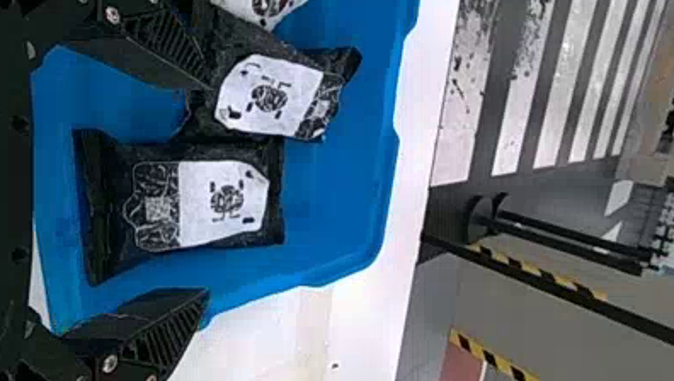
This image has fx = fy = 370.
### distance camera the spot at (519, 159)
The camera is 270.5 cm from the spot at (519, 159).

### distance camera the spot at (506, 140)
The camera is 245.2 cm from the spot at (506, 140).

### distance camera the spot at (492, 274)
The camera is 232.6 cm from the spot at (492, 274).

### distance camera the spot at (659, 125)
The camera is 577.1 cm from the spot at (659, 125).

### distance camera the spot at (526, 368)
The camera is 220.8 cm from the spot at (526, 368).

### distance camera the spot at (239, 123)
The camera is 24.8 cm from the spot at (239, 123).

